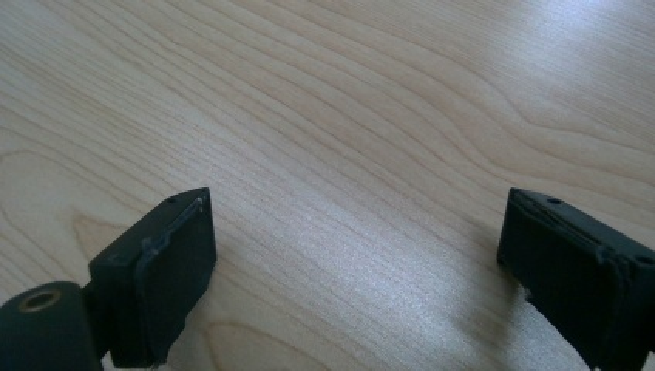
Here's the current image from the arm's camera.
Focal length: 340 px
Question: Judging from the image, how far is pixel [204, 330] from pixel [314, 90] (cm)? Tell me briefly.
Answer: I'd say 9.1cm.

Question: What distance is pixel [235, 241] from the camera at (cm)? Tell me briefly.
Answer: 10.3cm, roughly.

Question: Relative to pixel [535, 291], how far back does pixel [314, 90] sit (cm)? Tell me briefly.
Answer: It's 5.5cm farther away.

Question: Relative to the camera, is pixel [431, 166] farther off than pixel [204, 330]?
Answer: yes

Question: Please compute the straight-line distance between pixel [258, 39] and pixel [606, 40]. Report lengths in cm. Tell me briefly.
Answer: About 15.0cm, straight-line.

